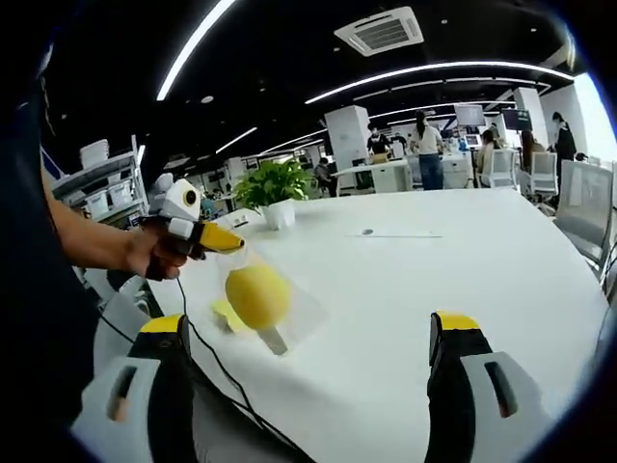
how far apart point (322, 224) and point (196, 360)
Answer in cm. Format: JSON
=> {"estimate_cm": 69.9}
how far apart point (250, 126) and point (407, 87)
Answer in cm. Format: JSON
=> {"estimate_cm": 438.3}
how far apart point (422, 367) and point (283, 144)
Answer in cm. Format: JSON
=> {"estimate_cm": 632.9}
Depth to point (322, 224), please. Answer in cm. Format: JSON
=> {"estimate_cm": 86.4}
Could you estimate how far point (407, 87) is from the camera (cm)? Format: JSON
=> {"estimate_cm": 387.4}
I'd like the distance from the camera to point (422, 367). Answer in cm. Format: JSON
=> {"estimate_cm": 18.4}
